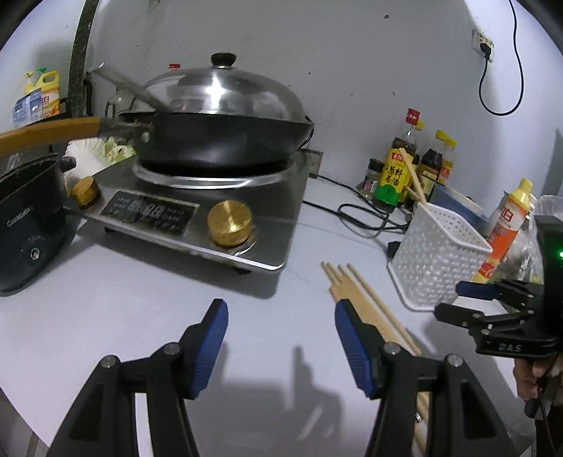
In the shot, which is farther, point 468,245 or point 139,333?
point 468,245

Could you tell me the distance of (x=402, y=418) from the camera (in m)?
0.039

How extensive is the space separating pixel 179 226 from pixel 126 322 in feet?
0.379

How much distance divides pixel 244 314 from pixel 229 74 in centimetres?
30.0

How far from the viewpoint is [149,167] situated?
27.2cm

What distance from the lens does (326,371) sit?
6.95 inches

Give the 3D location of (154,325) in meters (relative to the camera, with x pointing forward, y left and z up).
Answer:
(0.184, 0.125, -0.093)

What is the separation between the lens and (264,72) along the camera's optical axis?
504mm

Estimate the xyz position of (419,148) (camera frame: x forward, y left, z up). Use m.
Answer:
(0.541, -0.396, 0.238)

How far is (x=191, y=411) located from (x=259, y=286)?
0.523ft

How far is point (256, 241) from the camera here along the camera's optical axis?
8.30 inches

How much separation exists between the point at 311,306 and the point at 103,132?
303mm

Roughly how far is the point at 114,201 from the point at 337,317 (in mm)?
279

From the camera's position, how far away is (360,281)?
29.2 cm

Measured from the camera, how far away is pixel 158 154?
0.776 feet

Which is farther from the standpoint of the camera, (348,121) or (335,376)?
(348,121)

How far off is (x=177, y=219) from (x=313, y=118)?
1.580 ft

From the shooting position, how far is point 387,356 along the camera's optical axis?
6.6 centimetres

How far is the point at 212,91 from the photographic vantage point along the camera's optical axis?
0.749ft

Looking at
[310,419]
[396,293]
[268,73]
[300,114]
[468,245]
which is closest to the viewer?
[310,419]

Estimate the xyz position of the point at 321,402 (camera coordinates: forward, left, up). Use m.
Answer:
(0.149, -0.035, -0.146)

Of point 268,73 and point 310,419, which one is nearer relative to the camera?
point 310,419

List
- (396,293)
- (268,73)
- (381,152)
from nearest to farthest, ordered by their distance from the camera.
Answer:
(396,293) → (268,73) → (381,152)
